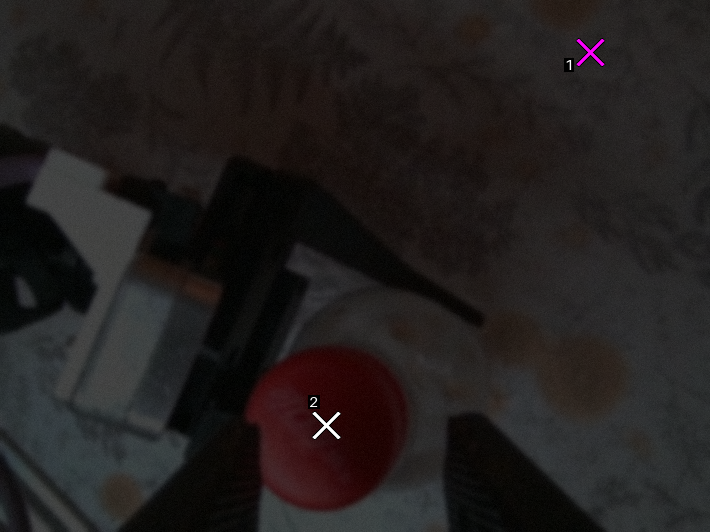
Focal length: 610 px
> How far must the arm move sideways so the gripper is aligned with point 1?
0.142m to the right
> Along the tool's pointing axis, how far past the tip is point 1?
0.292m
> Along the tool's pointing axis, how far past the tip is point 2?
0.012m
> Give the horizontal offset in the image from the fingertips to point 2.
0.005m to the left
